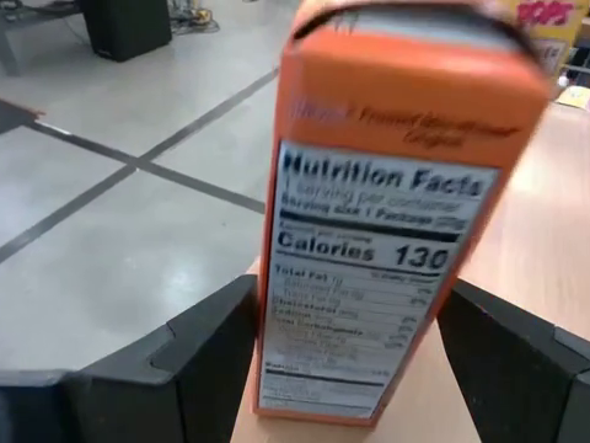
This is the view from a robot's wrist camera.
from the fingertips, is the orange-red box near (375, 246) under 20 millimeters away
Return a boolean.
False
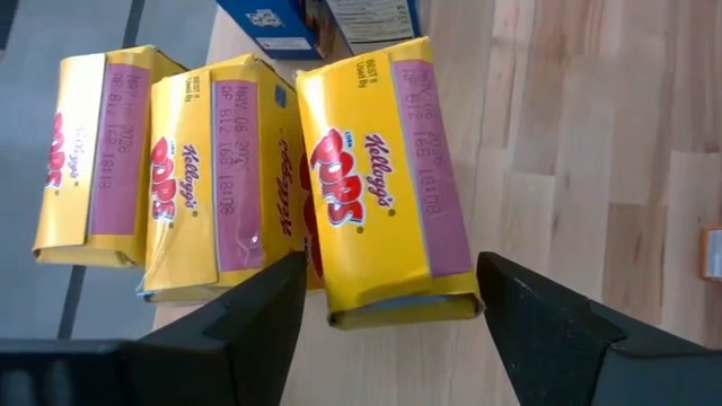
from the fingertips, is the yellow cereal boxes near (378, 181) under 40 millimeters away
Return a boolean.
True
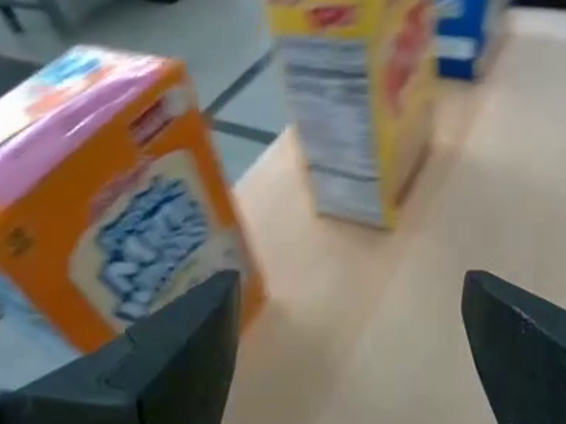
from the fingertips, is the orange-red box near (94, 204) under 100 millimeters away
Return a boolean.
True
